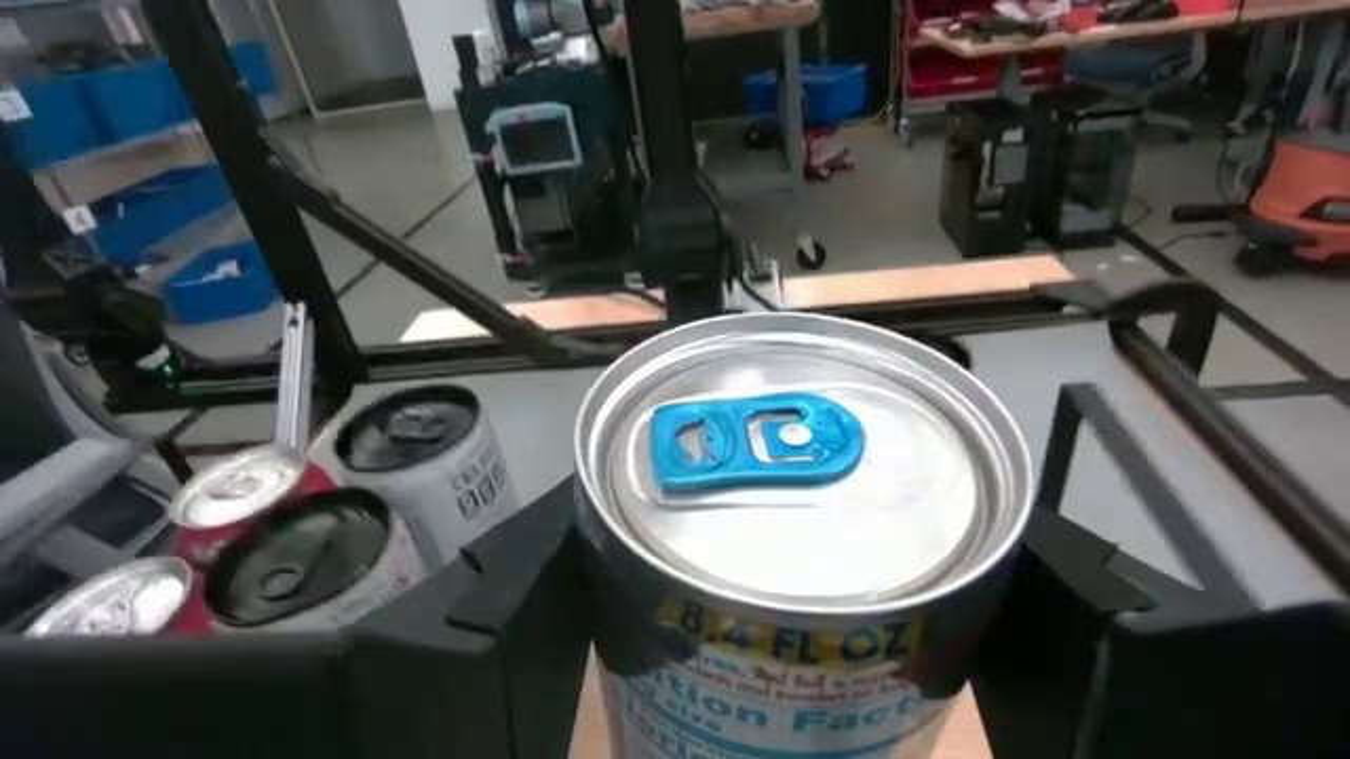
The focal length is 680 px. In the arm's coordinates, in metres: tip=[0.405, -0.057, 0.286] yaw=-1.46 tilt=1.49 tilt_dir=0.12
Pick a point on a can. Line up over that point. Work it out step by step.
Can: pixel (804, 460)
Going straight down, the gripper lands at: (741, 499)
Error right in the image: about 0.007 m
Error up in the image: about -0.023 m, after correcting for the viewing angle (in raw pixels, the point is above the landing spot)
Image right, in the arm's axes = (cos(yaw), sin(yaw)) = (cos(-1.46), sin(-1.46)) = (0.111, -0.994)
Image up, in the arm's axes = (-sin(yaw), cos(yaw)) = (0.994, 0.111)
Move = error right * image right + error up * image up = 0.007 * (0.111, -0.994) + (-0.023) * (0.994, 0.111) = (-0.022, -0.010) m
Goal = tip + move = (0.405, -0.057) + (-0.022, -0.010) = (0.383, -0.067) m
Length of the move = sqrt((-0.022)^2 + (-0.010)^2) = 0.024 m
Lined up already (within 0.02 m)? 0.024 >= 0.02, so no
